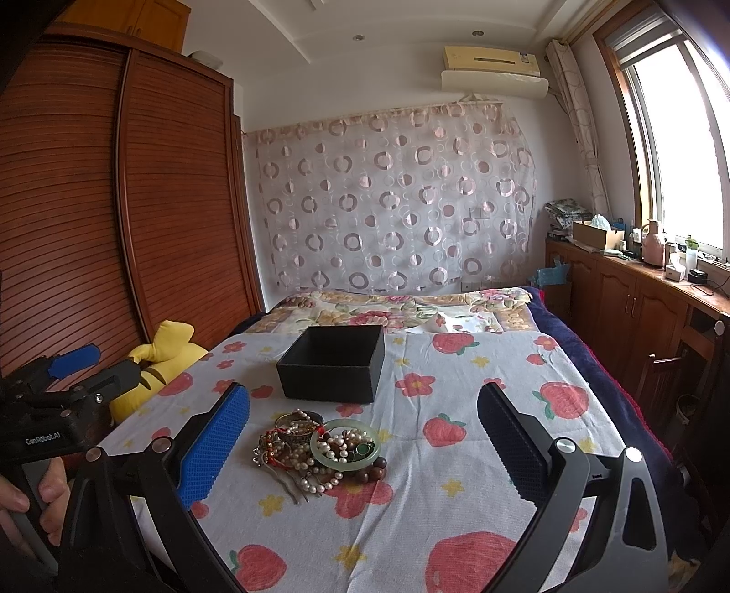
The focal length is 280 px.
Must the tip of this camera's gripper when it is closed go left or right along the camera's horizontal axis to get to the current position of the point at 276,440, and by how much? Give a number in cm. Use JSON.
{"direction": "left", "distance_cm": 9.6}

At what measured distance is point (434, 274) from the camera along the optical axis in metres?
2.189

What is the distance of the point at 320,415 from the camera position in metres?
0.334

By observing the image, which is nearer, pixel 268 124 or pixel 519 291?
pixel 519 291

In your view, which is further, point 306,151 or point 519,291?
point 306,151

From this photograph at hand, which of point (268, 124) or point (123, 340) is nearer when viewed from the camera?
point (123, 340)

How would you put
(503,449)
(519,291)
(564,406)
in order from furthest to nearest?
(519,291), (564,406), (503,449)

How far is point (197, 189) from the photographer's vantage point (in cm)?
100.9

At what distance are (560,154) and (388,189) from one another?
1.513 meters

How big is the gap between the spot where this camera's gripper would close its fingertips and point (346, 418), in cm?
22.1

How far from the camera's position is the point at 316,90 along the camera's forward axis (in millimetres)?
1812

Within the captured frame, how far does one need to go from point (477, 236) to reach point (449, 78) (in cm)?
127.1

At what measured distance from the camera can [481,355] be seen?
421mm

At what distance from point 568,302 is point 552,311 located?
14.9 cm

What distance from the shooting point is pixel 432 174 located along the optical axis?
1.919 metres

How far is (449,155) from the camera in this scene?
1838mm

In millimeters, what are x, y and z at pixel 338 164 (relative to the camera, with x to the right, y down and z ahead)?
(-197, -1130, 2014)

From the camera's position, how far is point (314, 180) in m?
2.087

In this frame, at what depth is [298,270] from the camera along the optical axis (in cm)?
237.7

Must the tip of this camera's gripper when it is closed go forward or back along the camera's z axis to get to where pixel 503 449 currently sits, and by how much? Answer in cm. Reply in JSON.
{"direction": "back", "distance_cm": 5.0}

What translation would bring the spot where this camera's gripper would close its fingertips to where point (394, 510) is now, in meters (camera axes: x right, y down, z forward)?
(0.026, 0.139, 0.068)

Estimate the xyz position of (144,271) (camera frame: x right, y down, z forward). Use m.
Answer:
(-0.768, -0.128, 0.759)

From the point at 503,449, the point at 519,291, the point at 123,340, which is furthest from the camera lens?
the point at 519,291

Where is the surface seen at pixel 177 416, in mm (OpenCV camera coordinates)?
(-279, 163, 329)

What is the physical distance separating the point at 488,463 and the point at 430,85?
7.927 feet

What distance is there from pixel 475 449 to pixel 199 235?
1.250 metres

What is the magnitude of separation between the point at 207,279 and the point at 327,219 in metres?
1.285
